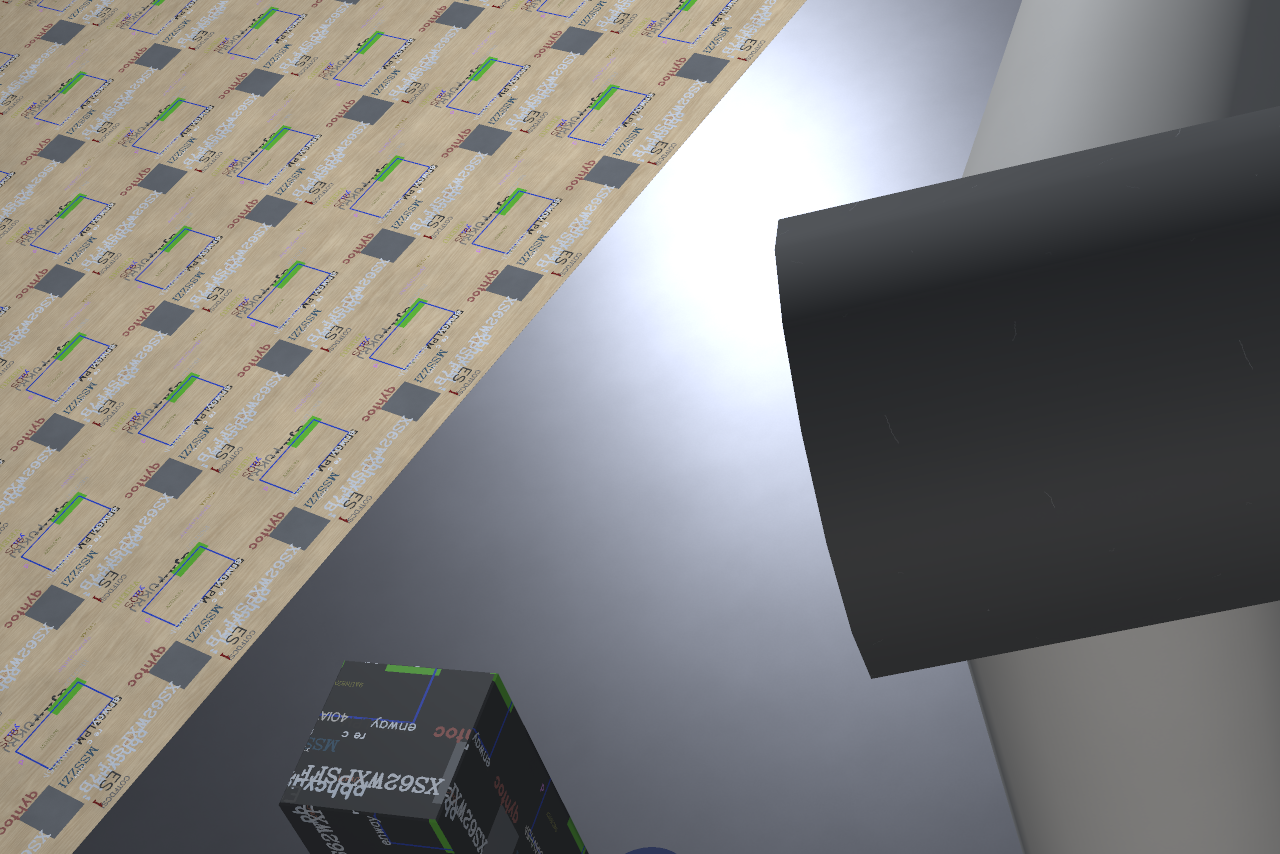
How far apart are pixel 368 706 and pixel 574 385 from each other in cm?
43.4

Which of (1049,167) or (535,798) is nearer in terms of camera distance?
(1049,167)

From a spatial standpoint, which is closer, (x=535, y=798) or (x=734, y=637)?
(x=535, y=798)

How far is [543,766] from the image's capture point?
960mm

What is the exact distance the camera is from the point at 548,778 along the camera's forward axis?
0.965 meters

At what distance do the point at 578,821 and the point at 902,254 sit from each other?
677mm

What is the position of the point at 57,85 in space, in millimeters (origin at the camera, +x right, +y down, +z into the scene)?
(-779, -457, 3225)

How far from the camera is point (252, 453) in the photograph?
2609 millimetres

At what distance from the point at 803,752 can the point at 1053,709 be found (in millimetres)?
577

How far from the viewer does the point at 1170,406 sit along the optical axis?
0.468 meters

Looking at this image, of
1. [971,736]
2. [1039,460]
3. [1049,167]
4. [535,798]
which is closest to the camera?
[1039,460]

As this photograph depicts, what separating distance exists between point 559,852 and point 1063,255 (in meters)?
0.552

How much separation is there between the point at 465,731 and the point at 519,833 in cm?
6.2

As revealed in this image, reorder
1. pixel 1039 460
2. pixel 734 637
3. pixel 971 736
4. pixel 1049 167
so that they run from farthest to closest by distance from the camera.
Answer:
pixel 734 637
pixel 971 736
pixel 1049 167
pixel 1039 460

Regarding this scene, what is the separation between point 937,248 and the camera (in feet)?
1.607

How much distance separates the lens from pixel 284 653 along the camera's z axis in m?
1.252

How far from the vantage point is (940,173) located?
1373 millimetres

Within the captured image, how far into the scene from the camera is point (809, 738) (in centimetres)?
112.4

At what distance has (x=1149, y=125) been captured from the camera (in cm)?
53.3

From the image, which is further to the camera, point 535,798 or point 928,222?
point 535,798

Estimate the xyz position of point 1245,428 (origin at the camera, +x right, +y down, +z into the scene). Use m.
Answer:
(0.117, 0.000, 0.467)

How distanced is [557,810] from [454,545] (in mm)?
319

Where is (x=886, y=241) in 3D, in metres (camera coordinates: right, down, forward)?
(0.051, -0.038, 0.495)
